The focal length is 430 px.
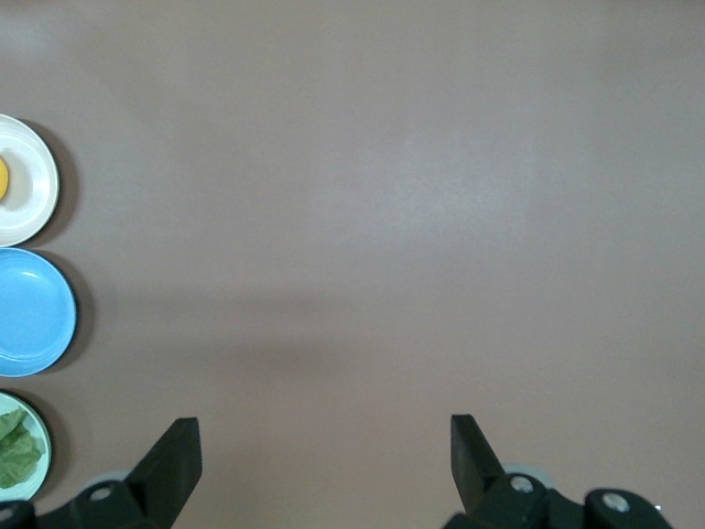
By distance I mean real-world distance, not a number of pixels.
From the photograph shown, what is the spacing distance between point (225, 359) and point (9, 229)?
38.2 centimetres

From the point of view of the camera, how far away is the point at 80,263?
663 mm

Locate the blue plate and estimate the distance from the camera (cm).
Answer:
(33, 311), 66.0 cm

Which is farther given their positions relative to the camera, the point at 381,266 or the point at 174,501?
the point at 381,266

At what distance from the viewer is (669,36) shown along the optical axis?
617 millimetres

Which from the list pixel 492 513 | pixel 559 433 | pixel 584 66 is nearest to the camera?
pixel 492 513

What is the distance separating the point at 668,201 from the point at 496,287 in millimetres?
287

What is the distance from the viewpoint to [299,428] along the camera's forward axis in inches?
26.56

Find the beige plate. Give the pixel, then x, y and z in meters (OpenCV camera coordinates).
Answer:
[29, 182], at (-0.493, -0.127, 0.638)

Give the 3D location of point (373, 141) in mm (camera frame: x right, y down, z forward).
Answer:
(28, -187, 638)

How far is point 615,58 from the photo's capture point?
621 mm

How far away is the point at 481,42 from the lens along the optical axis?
24.56 inches

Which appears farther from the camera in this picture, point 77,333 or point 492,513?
point 77,333

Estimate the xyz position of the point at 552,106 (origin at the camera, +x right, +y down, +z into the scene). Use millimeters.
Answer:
(293, -237, 628)

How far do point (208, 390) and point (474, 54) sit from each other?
65.5cm

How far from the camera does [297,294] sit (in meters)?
0.66

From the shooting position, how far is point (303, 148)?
64.2 centimetres

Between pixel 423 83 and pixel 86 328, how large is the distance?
64.7 centimetres

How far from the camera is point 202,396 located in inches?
26.55

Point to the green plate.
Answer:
(40, 424)
